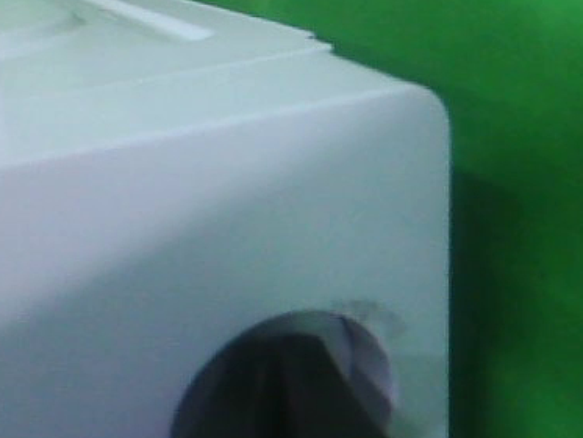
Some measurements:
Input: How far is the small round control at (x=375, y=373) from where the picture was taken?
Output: 11.7 cm.
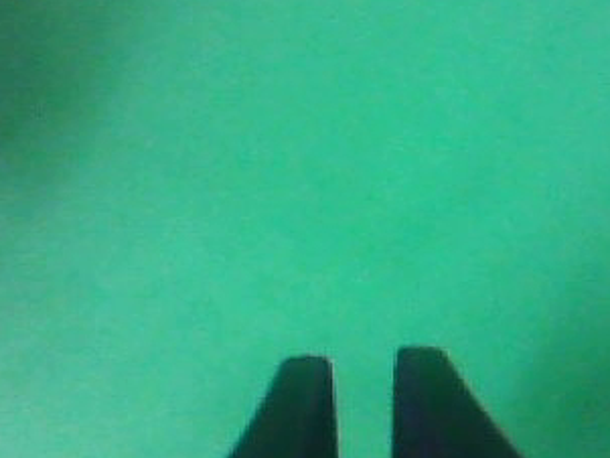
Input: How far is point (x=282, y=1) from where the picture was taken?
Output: 22.4 cm.
